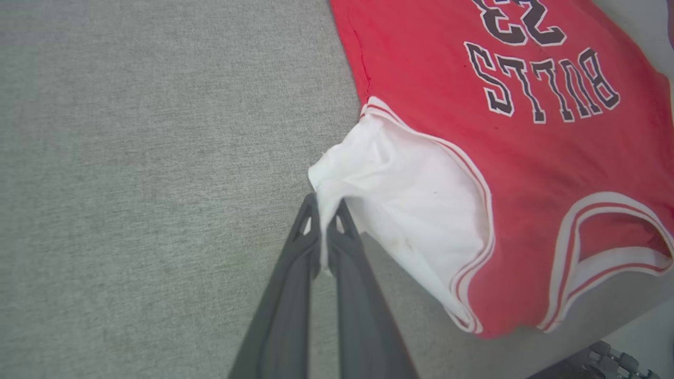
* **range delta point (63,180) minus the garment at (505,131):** -57 millimetres
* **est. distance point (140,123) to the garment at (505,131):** 245 millimetres
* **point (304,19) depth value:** 194 millimetres
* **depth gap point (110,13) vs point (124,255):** 42 millimetres
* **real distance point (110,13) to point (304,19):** 137 millimetres
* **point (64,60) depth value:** 153 millimetres
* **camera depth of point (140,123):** 148 millimetres
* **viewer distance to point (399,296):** 151 millimetres
